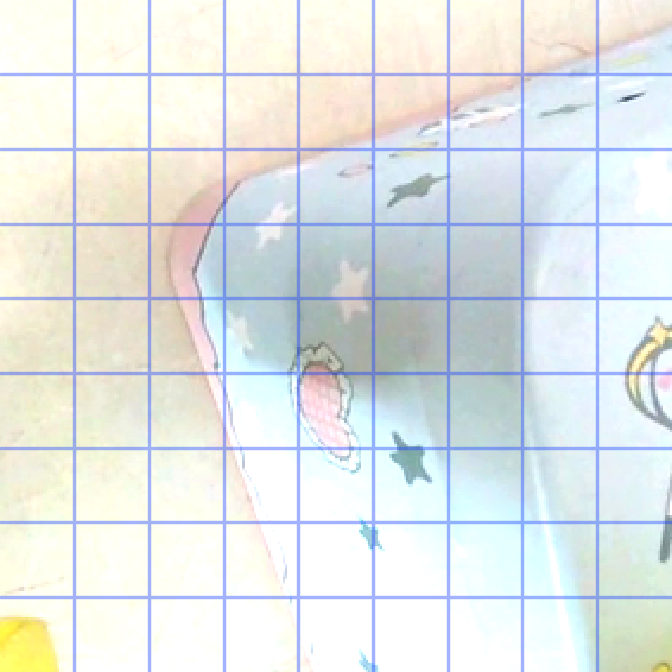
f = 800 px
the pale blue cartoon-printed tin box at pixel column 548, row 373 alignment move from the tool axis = Right: 1cm, up: 4cm
